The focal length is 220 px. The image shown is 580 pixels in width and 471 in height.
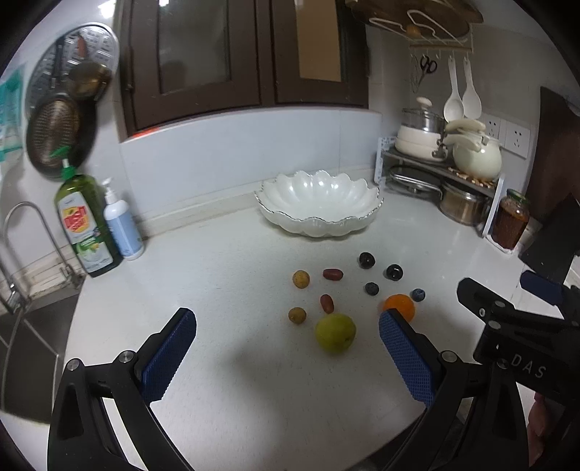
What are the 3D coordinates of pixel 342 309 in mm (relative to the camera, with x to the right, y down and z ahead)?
(77, 91, 300)

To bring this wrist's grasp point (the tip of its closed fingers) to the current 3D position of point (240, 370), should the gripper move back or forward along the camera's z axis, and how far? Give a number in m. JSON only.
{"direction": "forward", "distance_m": 0.100}

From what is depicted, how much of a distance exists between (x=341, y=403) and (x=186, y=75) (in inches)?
27.80

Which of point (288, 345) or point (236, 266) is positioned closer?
point (288, 345)

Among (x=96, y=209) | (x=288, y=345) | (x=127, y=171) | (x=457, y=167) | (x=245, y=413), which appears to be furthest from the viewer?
(x=457, y=167)

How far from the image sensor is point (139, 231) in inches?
18.51

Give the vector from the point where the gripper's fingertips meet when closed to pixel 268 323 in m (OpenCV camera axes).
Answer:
(-0.025, 0.071, 0.157)

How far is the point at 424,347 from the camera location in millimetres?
71

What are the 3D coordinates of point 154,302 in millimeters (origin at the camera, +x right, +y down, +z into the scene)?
(-221, 95, 317)

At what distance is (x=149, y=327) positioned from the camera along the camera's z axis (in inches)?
10.82

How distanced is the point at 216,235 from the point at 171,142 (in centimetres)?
24.6

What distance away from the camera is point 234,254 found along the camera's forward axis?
1.370 feet

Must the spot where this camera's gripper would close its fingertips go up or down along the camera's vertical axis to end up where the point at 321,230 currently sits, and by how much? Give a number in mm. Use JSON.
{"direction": "up", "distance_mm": 63}

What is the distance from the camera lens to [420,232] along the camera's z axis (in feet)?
1.481

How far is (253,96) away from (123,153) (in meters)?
0.362

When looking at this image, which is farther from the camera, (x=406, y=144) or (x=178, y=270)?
(x=406, y=144)

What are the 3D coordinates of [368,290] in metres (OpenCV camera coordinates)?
(0.122, 0.068, 0.314)

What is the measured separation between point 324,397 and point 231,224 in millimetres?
421

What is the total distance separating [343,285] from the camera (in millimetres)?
339

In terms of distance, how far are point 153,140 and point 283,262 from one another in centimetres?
39.7

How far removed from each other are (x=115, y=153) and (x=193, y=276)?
345 millimetres

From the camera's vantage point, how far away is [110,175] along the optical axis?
1.238ft

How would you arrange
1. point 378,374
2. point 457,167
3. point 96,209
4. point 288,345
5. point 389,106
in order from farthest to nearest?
point 389,106
point 457,167
point 96,209
point 288,345
point 378,374

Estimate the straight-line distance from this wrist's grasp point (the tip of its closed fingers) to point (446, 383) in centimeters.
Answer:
9.8

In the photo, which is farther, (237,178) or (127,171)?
(237,178)

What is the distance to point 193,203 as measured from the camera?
51.8 centimetres

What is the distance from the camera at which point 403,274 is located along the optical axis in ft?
1.143
